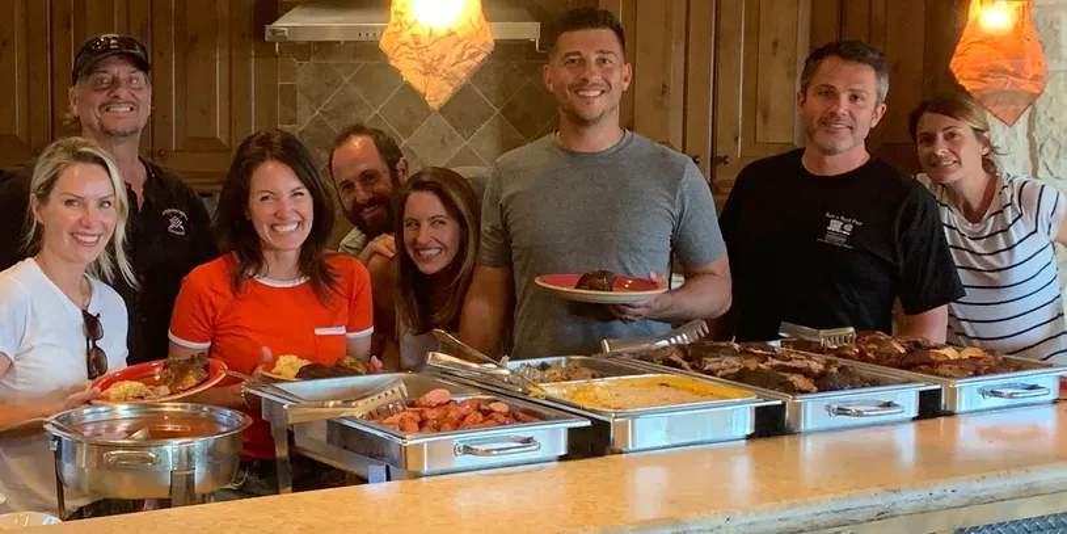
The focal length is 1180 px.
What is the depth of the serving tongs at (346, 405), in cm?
193.5
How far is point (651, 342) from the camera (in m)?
2.692
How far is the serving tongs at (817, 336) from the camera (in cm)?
268.8
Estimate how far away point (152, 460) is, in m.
1.789
